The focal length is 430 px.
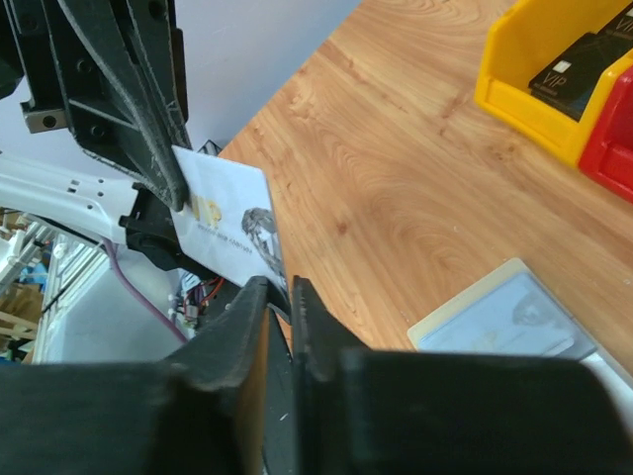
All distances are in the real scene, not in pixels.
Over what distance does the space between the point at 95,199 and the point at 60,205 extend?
3.5 centimetres

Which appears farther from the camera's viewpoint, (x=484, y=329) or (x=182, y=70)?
(x=484, y=329)

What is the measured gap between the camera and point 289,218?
0.533m

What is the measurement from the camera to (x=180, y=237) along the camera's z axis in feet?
0.605

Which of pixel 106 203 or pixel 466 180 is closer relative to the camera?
pixel 466 180

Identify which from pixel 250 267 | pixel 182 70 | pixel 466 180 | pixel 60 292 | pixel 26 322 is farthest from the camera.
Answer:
pixel 26 322

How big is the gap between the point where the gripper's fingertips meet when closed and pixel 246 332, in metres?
0.056

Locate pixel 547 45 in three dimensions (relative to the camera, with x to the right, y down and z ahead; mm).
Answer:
(193, -162, 372)

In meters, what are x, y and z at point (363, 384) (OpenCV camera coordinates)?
(0.004, 0.013, 0.038)

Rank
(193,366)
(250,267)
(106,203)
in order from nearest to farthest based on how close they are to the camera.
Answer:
1. (193,366)
2. (250,267)
3. (106,203)

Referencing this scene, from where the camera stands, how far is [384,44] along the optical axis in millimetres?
574

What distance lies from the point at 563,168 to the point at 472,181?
0.070m

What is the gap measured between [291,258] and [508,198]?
0.237 meters

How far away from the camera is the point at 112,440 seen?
0.030 metres

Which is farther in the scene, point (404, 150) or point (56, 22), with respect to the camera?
point (404, 150)

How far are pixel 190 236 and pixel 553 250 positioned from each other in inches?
10.63

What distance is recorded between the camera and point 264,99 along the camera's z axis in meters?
0.763

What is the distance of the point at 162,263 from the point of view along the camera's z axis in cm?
47.8

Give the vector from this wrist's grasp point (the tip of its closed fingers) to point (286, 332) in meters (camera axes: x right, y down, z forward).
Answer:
(-0.013, 0.084, 0.300)

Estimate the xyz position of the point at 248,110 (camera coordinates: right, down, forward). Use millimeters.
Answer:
(-124, -232, 764)

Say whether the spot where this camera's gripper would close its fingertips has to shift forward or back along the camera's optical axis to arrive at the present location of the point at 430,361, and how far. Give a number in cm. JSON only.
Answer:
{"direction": "back", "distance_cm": 11.3}

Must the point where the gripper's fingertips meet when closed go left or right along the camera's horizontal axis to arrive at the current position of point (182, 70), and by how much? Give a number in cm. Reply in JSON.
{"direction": "left", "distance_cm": 4.8}

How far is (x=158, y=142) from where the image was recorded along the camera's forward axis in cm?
15.6

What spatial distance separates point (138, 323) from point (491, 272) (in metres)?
0.522

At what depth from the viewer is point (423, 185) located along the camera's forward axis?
425 mm

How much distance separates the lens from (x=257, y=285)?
5.15 inches

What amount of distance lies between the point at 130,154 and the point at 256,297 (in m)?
0.111
